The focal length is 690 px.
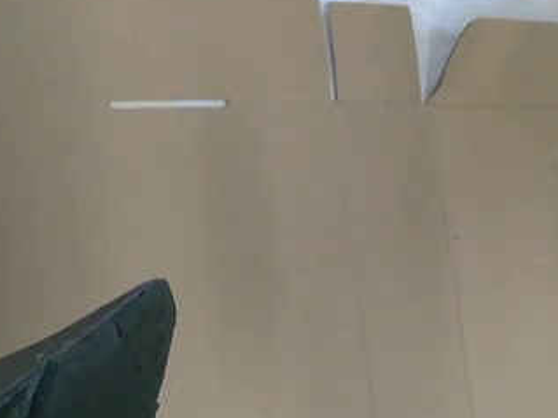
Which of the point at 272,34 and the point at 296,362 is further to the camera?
the point at 272,34

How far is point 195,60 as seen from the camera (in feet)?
1.206

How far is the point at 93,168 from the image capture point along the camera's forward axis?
343 millimetres

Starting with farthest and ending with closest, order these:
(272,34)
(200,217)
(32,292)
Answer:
(272,34) → (200,217) → (32,292)

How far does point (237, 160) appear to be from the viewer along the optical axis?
365mm

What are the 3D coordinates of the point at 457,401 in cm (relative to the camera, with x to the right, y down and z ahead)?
(10.1, 11.0, 37.8)

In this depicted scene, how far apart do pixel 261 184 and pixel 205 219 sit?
35 mm

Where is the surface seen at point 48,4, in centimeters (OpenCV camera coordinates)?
(-11.1, -10.0, 35.1)

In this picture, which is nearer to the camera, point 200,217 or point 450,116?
point 200,217

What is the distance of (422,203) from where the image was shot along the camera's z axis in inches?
15.48

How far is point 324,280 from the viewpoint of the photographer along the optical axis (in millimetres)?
367

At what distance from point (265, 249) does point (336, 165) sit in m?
0.063

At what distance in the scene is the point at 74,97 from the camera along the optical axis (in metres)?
0.347

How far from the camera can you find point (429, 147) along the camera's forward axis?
401 mm

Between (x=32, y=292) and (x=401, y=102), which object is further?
(x=401, y=102)

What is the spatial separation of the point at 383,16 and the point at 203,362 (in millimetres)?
225

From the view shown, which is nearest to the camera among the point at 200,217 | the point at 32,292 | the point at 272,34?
the point at 32,292

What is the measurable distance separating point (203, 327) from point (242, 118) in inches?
4.38

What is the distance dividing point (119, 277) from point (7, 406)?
0.252 metres

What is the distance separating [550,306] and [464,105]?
0.137m

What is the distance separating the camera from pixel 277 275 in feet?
1.181

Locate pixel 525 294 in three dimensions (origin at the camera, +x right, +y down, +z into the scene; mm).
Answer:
(151, 53, 404)

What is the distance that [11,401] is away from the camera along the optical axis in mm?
91
